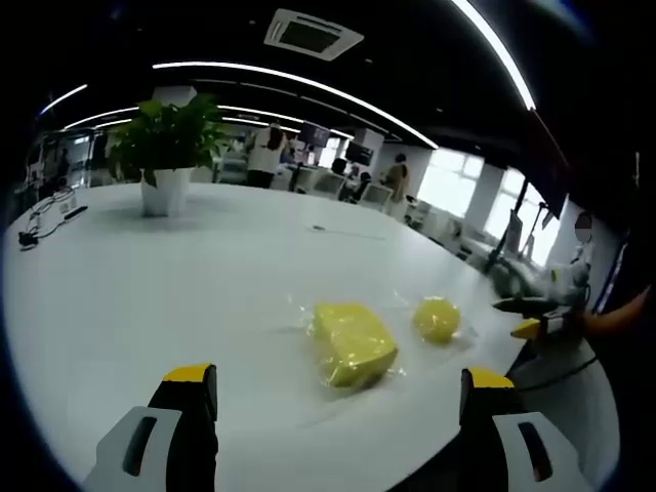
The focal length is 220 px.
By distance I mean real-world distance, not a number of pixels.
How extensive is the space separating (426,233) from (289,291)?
200.67 inches

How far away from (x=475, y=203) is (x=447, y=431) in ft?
17.005

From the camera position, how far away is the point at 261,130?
7.234ft

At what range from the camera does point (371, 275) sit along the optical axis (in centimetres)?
46.6

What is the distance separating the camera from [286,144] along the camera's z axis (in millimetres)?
2438

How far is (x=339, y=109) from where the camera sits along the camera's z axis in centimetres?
445.7

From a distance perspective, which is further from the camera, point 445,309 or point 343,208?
point 343,208

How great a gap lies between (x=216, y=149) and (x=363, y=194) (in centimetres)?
296.4

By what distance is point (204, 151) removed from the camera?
0.421 metres

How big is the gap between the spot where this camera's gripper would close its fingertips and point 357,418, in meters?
0.103

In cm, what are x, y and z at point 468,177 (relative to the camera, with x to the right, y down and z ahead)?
(305.6, -212.6, 414.5)

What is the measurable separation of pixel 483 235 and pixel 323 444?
16.290 feet

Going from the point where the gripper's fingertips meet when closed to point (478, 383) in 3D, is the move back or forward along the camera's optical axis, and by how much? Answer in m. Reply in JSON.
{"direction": "back", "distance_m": 0.049}

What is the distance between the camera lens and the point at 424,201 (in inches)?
190.90

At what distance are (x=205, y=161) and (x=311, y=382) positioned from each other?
0.577 m

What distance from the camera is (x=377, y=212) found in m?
1.324

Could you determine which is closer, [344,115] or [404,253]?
[404,253]

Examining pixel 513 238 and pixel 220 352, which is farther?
pixel 513 238

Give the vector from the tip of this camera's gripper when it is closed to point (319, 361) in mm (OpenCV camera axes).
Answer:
(-19, 52, 99)

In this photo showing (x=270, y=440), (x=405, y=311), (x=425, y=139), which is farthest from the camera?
(x=425, y=139)

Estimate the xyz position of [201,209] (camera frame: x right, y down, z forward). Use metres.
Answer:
(-0.402, -0.170, 0.524)

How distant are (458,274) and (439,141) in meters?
5.436

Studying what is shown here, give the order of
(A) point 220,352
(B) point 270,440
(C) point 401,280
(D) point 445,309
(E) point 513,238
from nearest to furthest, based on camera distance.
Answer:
(B) point 270,440, (A) point 220,352, (D) point 445,309, (C) point 401,280, (E) point 513,238

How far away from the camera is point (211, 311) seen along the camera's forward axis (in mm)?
232

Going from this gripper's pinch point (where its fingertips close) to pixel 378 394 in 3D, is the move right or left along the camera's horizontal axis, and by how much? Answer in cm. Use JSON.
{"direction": "right", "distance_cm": 4.4}

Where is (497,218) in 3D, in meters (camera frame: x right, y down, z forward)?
(3.395, -1.055, 3.673)

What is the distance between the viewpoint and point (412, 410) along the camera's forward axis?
0.615ft
